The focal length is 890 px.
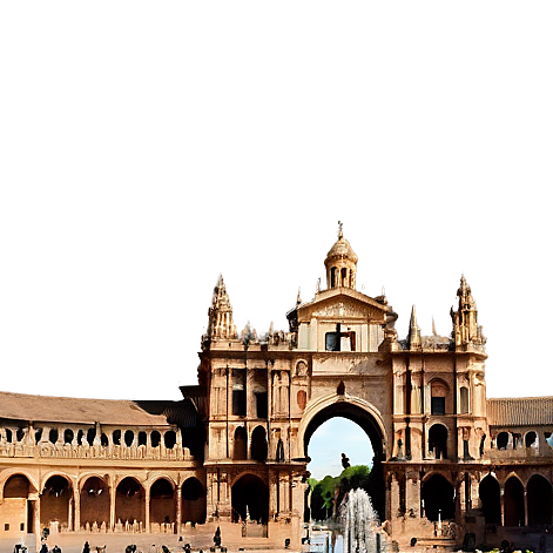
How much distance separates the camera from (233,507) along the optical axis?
6588 cm

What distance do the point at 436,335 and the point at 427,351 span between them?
67.1 inches

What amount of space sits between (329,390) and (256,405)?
18.1 feet

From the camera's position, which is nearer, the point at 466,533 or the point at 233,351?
the point at 466,533

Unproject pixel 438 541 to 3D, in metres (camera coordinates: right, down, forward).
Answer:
(9.89, 16.23, 52.64)

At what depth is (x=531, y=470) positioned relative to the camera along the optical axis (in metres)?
60.9

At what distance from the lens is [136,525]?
57.7m

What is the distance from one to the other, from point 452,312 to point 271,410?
53.0 feet

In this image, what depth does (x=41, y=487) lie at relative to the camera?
197 ft

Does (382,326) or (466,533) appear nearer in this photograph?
(466,533)

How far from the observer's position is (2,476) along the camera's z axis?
58050mm

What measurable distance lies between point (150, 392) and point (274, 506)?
2145 cm

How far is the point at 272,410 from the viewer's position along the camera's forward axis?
63.7m

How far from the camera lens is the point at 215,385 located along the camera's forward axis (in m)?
64.1

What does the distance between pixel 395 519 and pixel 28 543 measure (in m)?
22.4

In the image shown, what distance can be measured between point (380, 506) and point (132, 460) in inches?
785

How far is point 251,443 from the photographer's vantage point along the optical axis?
209 feet

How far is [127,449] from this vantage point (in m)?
63.3

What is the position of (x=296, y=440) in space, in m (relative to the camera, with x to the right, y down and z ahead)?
(1.42, 11.86, 63.41)

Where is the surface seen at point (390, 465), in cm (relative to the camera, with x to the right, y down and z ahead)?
(809, 1345, 6198)

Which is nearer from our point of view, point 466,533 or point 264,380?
point 466,533
